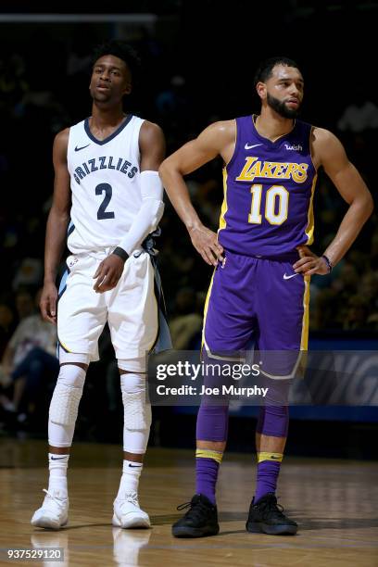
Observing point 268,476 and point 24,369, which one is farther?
point 24,369

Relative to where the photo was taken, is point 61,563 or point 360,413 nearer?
point 61,563

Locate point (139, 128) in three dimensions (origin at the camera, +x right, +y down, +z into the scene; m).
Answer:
(-0.23, -0.71, 10.20)

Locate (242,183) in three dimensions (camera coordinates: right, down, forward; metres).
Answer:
(0.23, -0.44, 9.77)

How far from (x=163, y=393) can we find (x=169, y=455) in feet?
27.1

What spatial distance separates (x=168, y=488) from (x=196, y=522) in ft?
12.9

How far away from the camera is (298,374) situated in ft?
32.3

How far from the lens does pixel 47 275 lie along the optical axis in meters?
10.5

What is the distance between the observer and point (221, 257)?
32.0ft

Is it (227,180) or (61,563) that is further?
(227,180)

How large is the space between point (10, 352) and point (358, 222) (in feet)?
45.9

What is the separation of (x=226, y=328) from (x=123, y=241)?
609 millimetres

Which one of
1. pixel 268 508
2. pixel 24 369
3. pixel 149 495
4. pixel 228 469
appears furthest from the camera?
pixel 24 369

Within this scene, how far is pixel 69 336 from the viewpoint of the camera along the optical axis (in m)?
9.87

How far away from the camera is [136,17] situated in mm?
34469

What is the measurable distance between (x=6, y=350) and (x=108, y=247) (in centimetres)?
1390

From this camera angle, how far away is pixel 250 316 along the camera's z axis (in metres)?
9.69

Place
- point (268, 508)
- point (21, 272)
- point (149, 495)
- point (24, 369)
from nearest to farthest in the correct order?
point (268, 508) < point (149, 495) < point (24, 369) < point (21, 272)

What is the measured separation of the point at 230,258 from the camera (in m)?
9.77

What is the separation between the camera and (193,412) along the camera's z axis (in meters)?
20.4

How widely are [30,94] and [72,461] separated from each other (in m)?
16.9

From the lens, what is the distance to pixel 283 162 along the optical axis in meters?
9.73

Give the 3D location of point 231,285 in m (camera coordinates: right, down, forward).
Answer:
(0.18, 0.01, 9.70)
